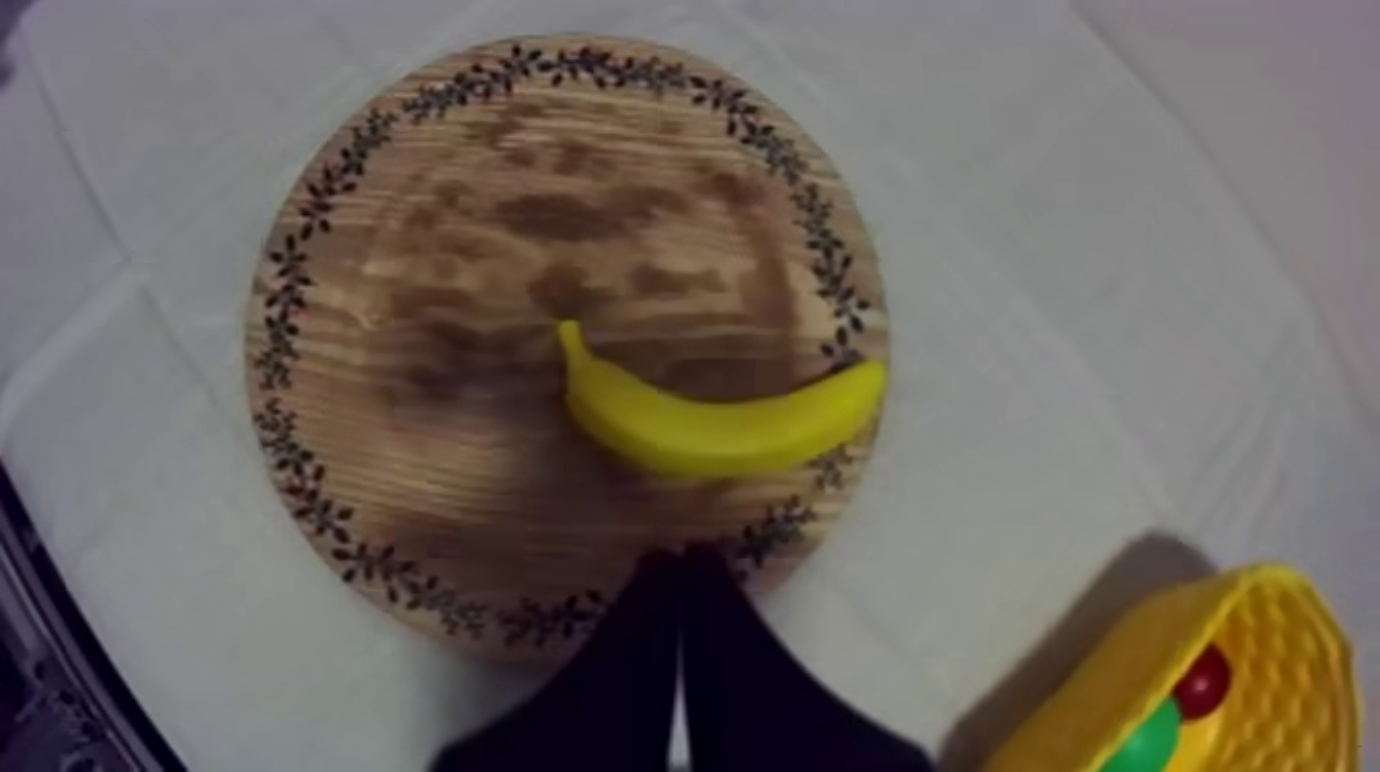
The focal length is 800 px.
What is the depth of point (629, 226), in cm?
36.9
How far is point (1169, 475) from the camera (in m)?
0.396
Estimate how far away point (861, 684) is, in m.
0.354
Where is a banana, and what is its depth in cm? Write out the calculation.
Location: (719, 428)
Opposite edges: (567, 391), (861, 429)
Size in pixels = √((861 - 567)² + (429 - 391)²) = 296 px
Real size ≈ 12.5 cm
Distance = focal length × real size / size in pixels = 800 × 12.5 / 296 = 33.8 cm
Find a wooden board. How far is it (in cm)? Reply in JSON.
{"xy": [411, 309], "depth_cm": 34.8}
